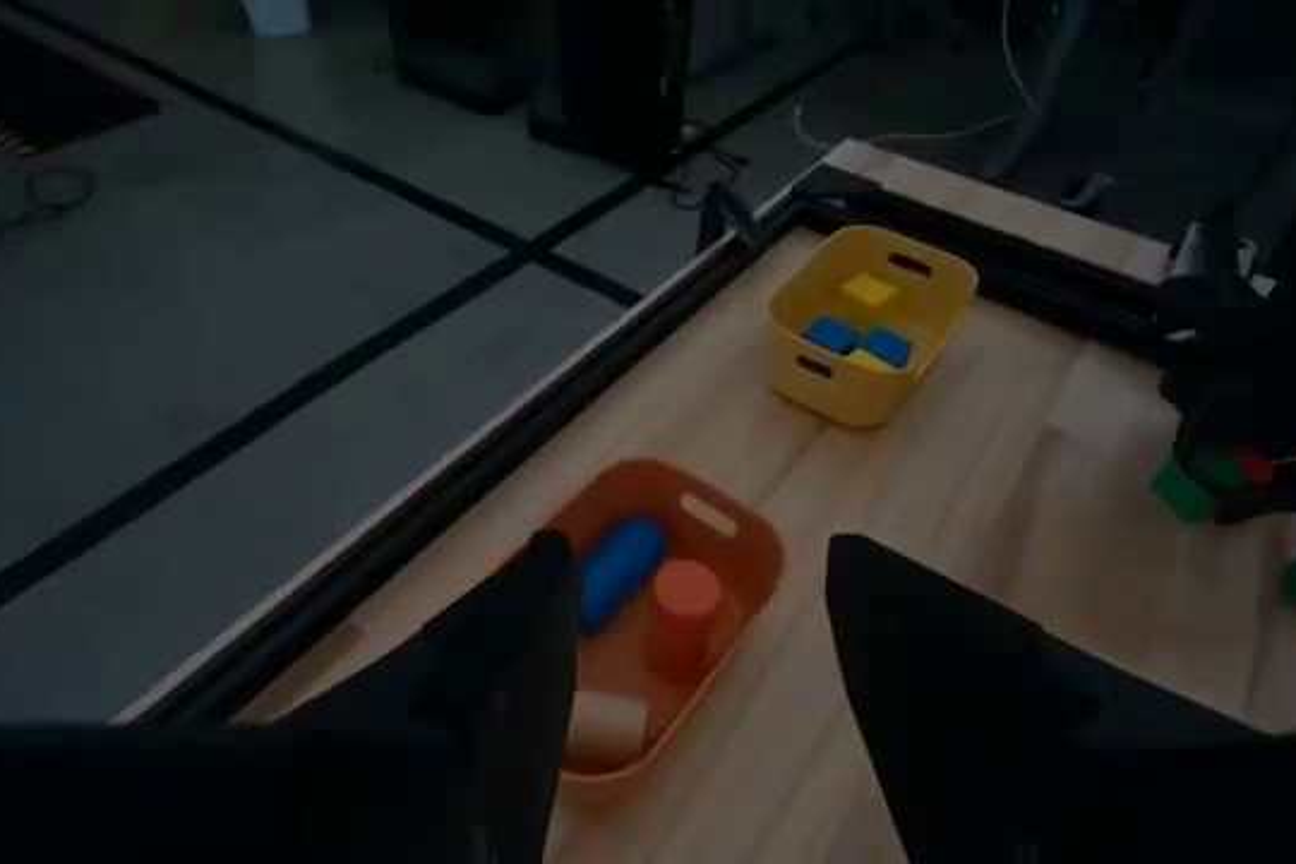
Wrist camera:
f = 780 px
Does the yellow bin measure less than 0.18 m from side to side? Return JSON.
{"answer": true}
closer to camera: the yellow bin or the red cylinder? Return JSON.
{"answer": "red cylinder"}
Which object has the greater depth, the green block or the blue bar? Return JSON.
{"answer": "green block"}
